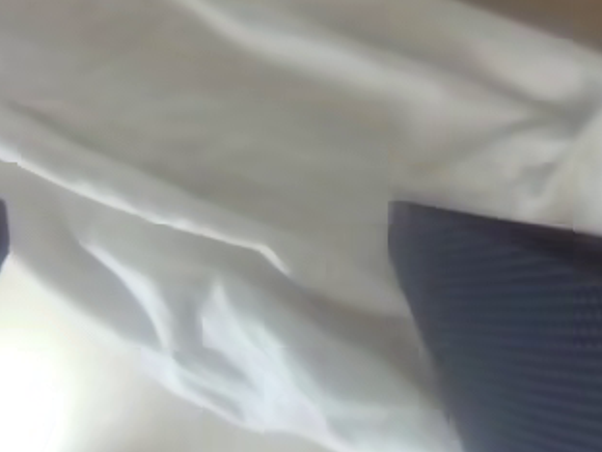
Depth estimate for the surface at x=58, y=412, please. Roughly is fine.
Approximately 51 cm
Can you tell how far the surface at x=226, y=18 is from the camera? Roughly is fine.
Approximately 24 cm
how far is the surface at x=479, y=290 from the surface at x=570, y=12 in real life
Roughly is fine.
Approximately 18 cm
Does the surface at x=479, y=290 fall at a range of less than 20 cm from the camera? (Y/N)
Y
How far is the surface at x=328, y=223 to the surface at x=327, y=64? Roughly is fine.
Approximately 6 cm
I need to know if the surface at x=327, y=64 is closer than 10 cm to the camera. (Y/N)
N
